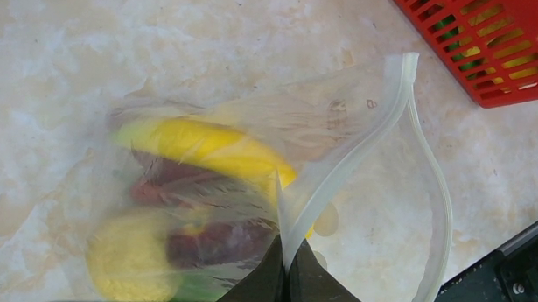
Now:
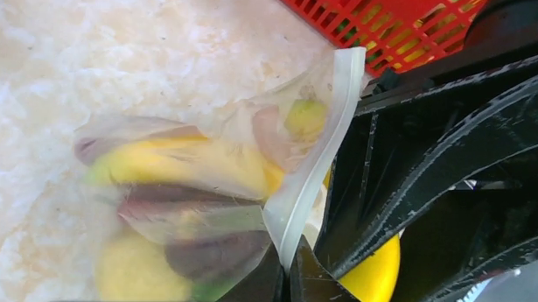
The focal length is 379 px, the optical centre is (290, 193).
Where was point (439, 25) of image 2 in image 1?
out of view
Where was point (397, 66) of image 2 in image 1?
[498, 80]
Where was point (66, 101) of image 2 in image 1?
[123, 60]
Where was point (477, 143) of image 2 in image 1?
moved
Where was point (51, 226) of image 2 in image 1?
[84, 199]
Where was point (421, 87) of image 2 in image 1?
moved
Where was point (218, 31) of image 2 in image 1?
[301, 4]
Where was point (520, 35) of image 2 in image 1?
out of view
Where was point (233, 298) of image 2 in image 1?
on the gripper
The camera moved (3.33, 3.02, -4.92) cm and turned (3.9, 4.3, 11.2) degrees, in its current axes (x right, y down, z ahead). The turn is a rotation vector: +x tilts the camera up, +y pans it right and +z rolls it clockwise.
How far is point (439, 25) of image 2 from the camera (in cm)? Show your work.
In image 1: out of view, so can't triangulate
Depth by eye ≈ 41.3 cm
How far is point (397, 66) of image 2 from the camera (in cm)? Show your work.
In image 1: (498, 80)
Lens distortion: small
Corrected for the turn = (498, 80) rotated by (-3.9, -4.3, -11.2) degrees = (437, 78)
Disparity in x = 437 - 397 = 40 px
Pixels from centre = 437 - 290 = 147 px
Depth = (focal length × move right - pixels from centre × move ahead) / disparity = (379 × 3.33 - 147 × (-4.92)) / 40 = (1262.07 - (-723.24)) / 40 = 1985.31 / 40 = 49.6 cm
